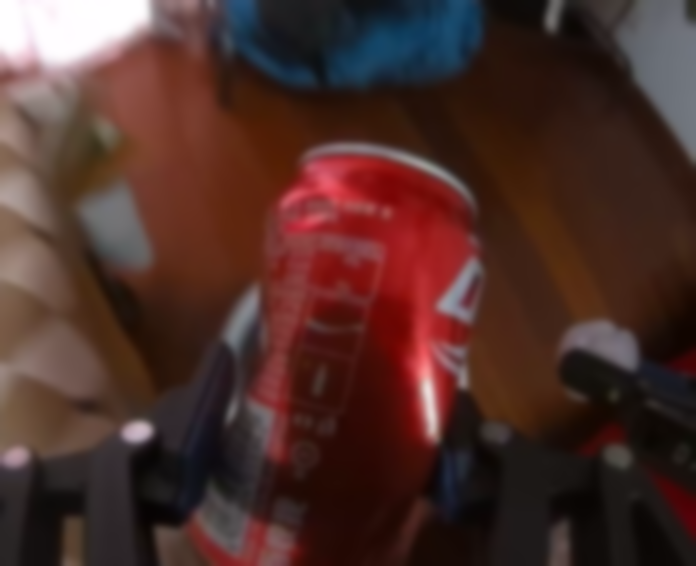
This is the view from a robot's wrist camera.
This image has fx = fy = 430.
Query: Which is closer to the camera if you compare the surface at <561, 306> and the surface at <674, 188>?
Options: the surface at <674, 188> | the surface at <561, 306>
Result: the surface at <561, 306>
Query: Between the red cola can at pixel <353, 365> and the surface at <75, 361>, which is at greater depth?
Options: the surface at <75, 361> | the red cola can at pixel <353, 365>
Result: the surface at <75, 361>
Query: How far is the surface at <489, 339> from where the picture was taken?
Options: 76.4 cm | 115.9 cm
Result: 76.4 cm
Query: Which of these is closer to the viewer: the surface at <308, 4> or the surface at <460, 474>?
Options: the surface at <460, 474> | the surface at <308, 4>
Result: the surface at <460, 474>
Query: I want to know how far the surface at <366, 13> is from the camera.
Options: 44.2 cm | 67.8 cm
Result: 67.8 cm
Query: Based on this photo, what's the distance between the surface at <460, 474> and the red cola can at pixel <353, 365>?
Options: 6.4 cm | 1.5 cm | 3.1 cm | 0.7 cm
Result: 3.1 cm
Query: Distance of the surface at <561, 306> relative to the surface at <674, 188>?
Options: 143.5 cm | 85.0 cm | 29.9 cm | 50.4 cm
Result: 85.0 cm
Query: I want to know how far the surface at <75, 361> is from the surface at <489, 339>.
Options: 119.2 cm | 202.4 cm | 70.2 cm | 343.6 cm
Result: 70.2 cm
